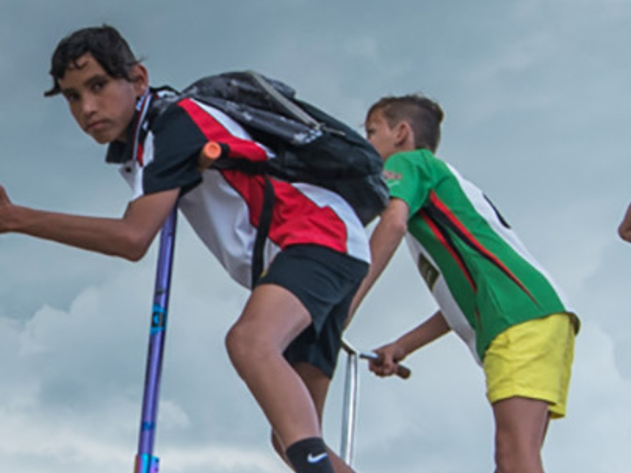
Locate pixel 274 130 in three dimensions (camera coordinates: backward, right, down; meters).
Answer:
(-4.49, -0.13, -0.33)

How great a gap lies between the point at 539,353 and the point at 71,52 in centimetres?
186

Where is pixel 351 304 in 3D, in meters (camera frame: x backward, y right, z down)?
(-5.13, 0.12, 0.23)

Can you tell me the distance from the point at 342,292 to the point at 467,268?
0.97 meters

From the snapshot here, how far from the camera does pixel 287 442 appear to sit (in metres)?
4.07

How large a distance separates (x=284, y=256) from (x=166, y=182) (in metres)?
0.41

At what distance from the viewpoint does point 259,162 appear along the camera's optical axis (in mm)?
4445

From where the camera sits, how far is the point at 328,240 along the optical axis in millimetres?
4443

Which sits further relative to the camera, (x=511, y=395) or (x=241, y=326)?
(x=511, y=395)

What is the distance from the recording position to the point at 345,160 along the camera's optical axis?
179 inches

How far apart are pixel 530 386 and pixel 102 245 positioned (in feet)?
5.27

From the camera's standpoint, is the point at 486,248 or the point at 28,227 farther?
the point at 486,248

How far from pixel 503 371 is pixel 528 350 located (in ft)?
0.36

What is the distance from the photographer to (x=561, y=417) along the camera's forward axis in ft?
16.9

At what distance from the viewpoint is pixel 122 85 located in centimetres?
463

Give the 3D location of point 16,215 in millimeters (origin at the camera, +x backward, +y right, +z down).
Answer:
(-4128, -862, -58)

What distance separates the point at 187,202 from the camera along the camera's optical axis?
4.69 m

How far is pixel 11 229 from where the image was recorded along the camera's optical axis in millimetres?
4127

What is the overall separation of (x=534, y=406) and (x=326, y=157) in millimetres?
1162

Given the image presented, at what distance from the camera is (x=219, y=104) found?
4.56 meters
